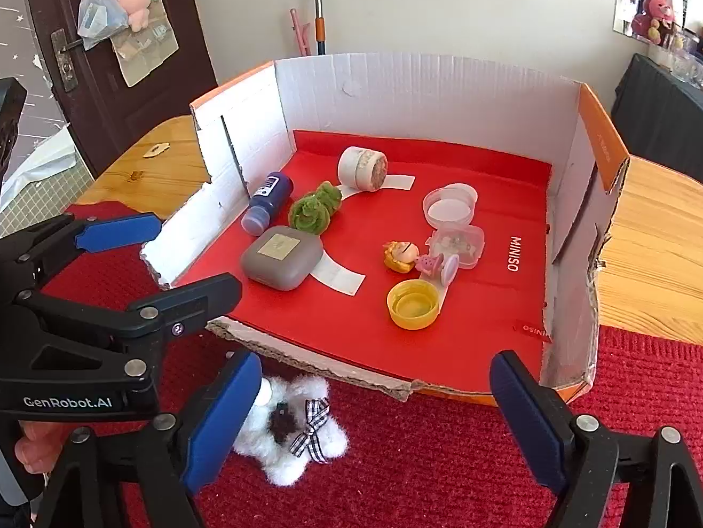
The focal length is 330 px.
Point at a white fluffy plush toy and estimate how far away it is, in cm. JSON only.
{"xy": [291, 428], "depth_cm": 15.1}
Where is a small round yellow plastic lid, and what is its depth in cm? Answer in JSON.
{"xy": [412, 301], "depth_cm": 19.8}
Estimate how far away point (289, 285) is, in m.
0.206
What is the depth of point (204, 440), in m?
0.066
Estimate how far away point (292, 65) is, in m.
0.265
